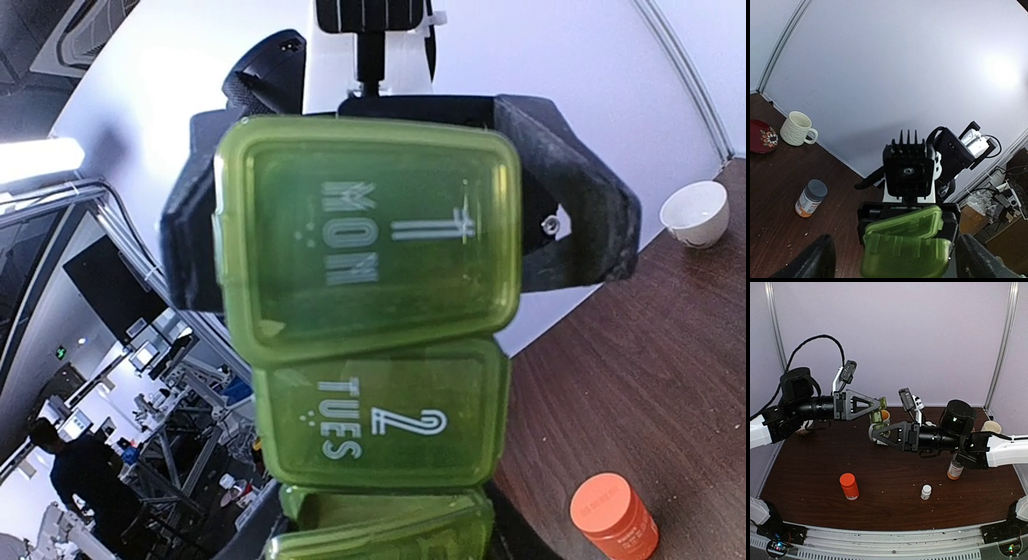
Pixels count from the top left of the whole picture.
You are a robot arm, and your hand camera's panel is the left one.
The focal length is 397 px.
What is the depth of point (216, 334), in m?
0.697
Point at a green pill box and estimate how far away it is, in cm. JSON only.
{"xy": [368, 338], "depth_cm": 6.0}
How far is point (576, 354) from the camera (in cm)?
53.0
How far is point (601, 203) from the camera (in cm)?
6.8
